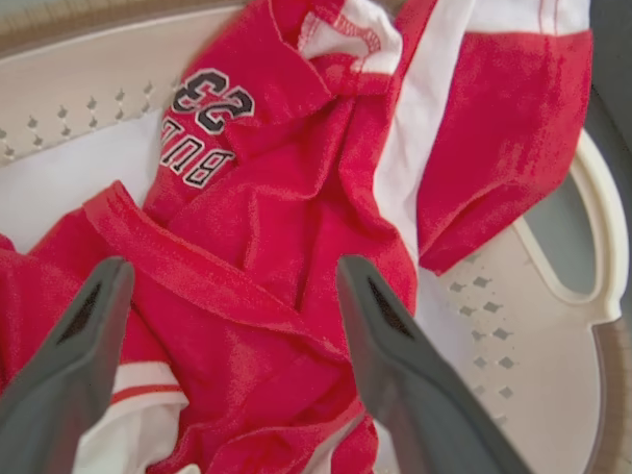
So which is further, the surface at (77, 9) or the surface at (34, 116)?
Answer: Farther: the surface at (34, 116)
How far does the camera sit from the surface at (221, 82)?
Answer: The camera is 8.1 inches from the surface at (221, 82).
what is distance between the surface at (221, 82) and the surface at (77, 9)
Answer: Looks like 2.5 inches.
Can you tell how far the surface at (33, 200) is from the camera?
Answer: The depth is 8.3 inches.
What is the depth value of the surface at (617, 427)?
Answer: The surface at (617, 427) sits about 7.9 inches away.
Depth reading at the surface at (487, 79)?
Answer: About 7.9 inches from the camera.
What is the depth value of the surface at (188, 143)?
Answer: 8.5 inches.
